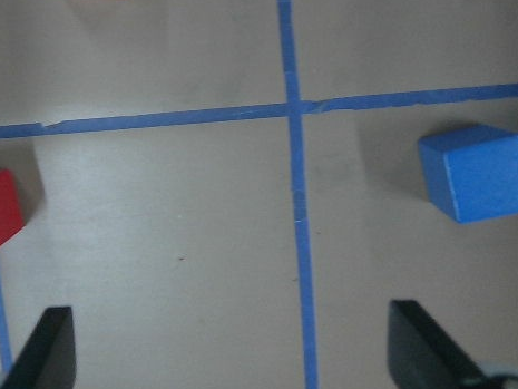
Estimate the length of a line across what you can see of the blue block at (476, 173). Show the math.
Real size: about 6.2 cm
Edges: (468, 128), (485, 218)
Apparent size = sqrt((485 - 468)^2 + (218 - 128)^2) = 92 px
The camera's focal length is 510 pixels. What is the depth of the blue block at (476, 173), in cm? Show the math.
Distance from the camera = focal length * real size / apparent size = 510 * 6.2 / 92 = 34.4 cm
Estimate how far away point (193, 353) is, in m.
0.409
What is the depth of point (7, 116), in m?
0.397
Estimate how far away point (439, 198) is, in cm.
35.3
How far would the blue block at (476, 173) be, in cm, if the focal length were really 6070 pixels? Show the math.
Distance from the camera = focal length * real size / apparent size = 6070 * 6.2 / 92 = 409.1 cm
